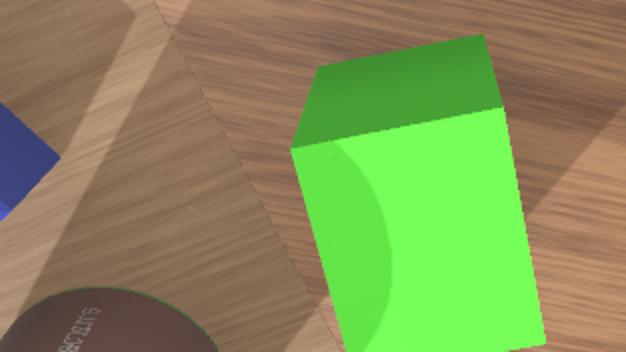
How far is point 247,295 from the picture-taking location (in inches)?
10.49

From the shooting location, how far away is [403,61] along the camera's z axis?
22.6 cm

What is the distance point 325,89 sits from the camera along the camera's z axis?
8.63 inches

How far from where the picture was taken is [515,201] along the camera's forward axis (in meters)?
0.186

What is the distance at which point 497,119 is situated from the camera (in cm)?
18.0

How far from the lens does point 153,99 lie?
247 mm

